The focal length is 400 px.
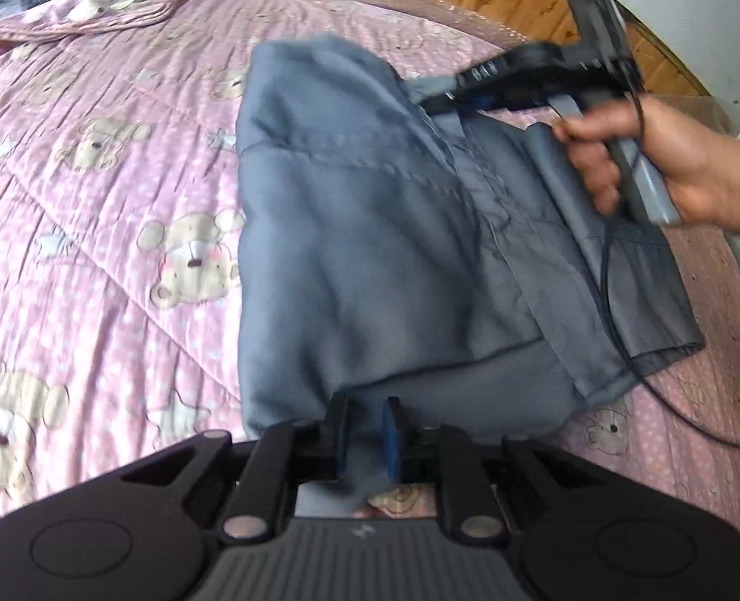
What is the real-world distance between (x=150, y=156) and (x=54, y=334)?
0.135 meters

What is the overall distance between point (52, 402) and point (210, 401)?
8.0cm

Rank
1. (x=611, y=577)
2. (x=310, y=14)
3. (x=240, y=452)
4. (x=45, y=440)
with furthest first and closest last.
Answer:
(x=310, y=14) > (x=45, y=440) > (x=240, y=452) > (x=611, y=577)

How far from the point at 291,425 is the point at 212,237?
142 mm

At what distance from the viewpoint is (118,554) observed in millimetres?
43

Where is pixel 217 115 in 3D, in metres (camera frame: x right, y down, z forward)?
(-0.115, -0.142, 0.262)

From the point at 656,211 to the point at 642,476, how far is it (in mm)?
189

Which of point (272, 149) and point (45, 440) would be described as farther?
point (272, 149)

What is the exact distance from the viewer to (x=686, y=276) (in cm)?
42.3

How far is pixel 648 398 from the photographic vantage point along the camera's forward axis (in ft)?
0.856

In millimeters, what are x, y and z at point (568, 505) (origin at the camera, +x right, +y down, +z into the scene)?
(37, 37, 59)

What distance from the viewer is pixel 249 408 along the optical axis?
5.41 inches

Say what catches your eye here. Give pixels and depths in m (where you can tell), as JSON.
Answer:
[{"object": "pink quilt", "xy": [84, 183], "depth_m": 0.195}, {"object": "grey-blue garment", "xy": [389, 243]}, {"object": "dark cable", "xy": [605, 288]}]

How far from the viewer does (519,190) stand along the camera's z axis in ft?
0.871

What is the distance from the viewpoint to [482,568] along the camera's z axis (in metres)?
0.048

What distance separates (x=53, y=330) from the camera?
14.9 centimetres

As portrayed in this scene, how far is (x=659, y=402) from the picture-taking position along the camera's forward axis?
0.263 m

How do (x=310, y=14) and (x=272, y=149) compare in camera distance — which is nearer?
(x=272, y=149)
